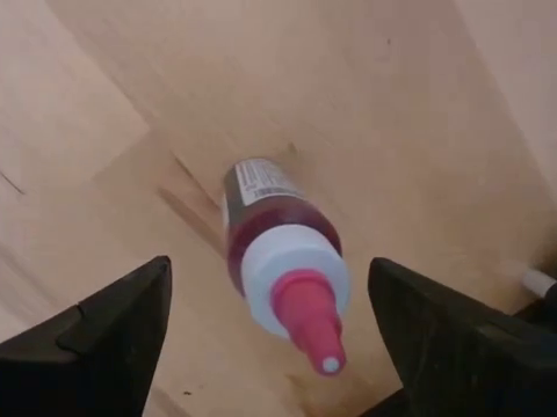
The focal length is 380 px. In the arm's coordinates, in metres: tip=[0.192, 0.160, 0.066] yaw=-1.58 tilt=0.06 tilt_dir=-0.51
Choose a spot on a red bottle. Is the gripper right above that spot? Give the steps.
Red bottle: pixel (277, 261)
Spot straight below the gripper: (281, 272)
Offset right in the picture ≈ -0.004 m
Offset up in the picture ≈ 0.014 m
Picture right, in the arm's axes = (cos(yaw), sin(yaw)) = (cos(-1.58), sin(-1.58)) = (-0.009, -1.000)
Picture up, in the arm's axes = (-sin(yaw), cos(yaw)) = (1.000, -0.009)
Move = offset right × picture right + offset up × picture up = -0.004 × (-0.009, -1.000) + 0.014 × (1.000, -0.009) = (0.014, 0.004) m
Goal = tip + move = (0.192, 0.160) + (0.014, 0.004) = (0.206, 0.164) m
Length of the move = √(0.014² + 0.004²) = 0.015 m
Lined up (within 0.02 m)? 0.015 < 0.02, so yes
